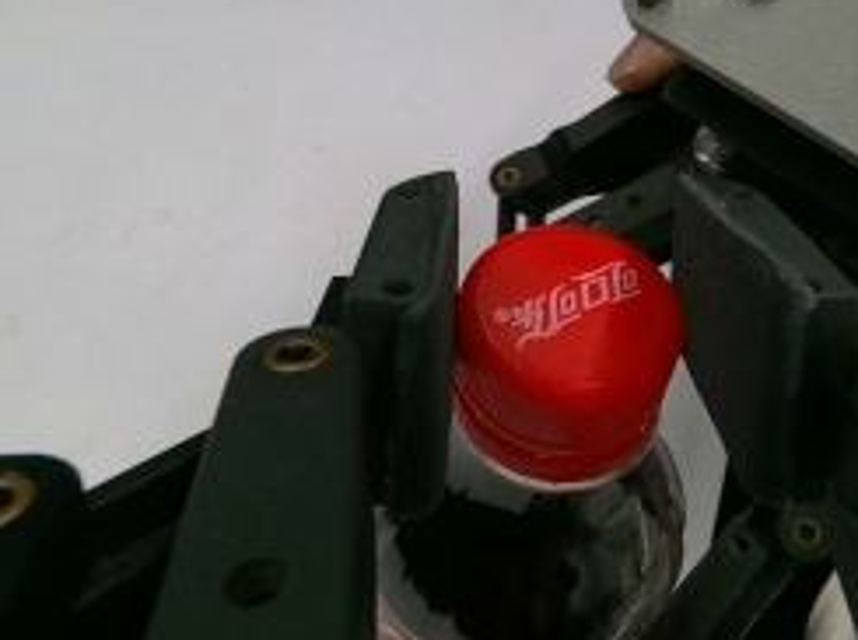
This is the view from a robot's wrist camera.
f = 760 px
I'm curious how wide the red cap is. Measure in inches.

I'd say 1.1 inches.

